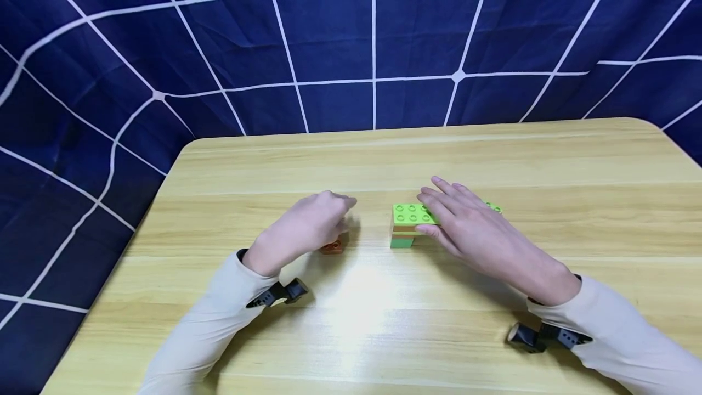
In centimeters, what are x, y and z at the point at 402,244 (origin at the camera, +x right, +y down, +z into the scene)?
(9.1, 8.0, 38.7)

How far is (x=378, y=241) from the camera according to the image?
1.376 feet

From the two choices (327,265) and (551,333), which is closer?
(551,333)

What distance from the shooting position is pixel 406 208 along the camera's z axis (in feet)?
1.106

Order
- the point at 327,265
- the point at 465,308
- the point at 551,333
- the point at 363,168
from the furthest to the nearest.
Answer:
the point at 363,168, the point at 327,265, the point at 465,308, the point at 551,333

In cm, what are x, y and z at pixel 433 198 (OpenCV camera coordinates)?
(11.6, 0.2, 32.6)

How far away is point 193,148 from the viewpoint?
606 millimetres

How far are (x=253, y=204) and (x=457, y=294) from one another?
37.2 cm

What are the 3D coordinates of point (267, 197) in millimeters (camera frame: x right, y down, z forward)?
(-142, 2, 481)

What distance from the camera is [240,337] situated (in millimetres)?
356

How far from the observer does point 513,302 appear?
1.124ft

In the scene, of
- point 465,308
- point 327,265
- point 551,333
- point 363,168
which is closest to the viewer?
point 551,333

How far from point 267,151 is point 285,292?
0.356m

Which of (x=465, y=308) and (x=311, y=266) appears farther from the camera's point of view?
(x=311, y=266)

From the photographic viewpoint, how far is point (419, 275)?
0.375 metres

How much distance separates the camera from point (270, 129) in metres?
0.597

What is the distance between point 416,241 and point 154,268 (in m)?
0.434

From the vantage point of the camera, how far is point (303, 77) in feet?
1.649

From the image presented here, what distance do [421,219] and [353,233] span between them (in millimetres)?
140

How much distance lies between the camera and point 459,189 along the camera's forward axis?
0.340m

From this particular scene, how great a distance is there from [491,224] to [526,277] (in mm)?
64

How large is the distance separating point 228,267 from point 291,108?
41.2cm
